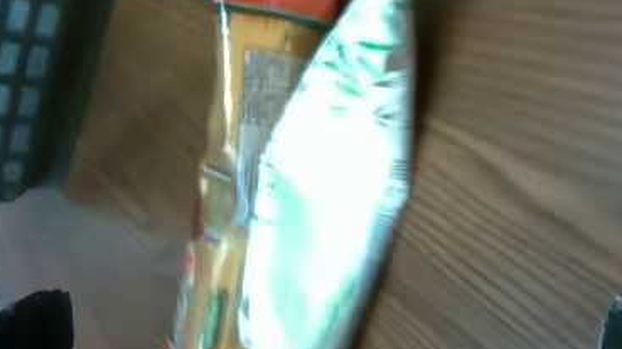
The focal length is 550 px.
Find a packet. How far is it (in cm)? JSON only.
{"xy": [329, 203], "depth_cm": 25.8}
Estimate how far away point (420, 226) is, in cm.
24.9
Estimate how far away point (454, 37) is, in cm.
24.8
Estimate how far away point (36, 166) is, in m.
0.52
